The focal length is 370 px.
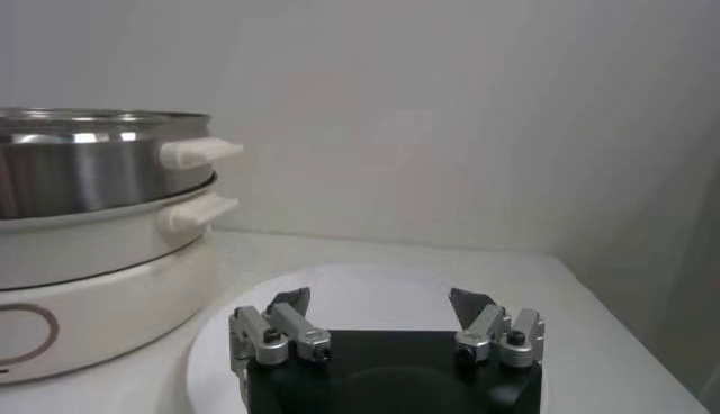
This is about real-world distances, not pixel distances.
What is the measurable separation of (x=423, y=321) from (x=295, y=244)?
0.294m

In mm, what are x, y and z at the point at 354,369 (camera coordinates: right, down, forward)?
(-4, 62, 141)

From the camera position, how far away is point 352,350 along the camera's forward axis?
0.155 metres

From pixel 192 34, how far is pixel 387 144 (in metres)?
0.381

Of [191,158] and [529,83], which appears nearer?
[191,158]

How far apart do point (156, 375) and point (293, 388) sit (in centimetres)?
26.9

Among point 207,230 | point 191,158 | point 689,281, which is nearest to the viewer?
point 191,158

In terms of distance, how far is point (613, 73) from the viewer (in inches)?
21.02

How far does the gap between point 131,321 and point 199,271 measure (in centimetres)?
8.3

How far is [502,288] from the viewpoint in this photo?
0.506 metres

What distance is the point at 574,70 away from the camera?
53.9cm

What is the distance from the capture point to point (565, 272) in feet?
1.838

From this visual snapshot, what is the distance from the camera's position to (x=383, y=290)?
1.538 ft

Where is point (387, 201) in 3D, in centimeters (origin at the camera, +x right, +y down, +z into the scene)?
(4.0, -1.1, 63.7)

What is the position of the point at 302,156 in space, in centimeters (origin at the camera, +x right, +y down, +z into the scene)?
(-10.7, -8.9, 63.7)

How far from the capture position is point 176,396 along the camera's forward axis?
1.004 feet

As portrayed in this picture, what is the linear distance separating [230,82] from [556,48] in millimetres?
522

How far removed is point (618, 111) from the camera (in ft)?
1.798

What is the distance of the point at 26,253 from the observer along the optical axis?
0.281 metres

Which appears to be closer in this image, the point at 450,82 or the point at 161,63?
the point at 450,82

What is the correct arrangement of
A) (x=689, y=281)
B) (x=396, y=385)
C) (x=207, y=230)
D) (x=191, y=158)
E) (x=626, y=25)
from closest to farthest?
(x=396, y=385) → (x=191, y=158) → (x=207, y=230) → (x=626, y=25) → (x=689, y=281)

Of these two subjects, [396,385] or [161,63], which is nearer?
[396,385]

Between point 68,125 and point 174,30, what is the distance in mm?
436
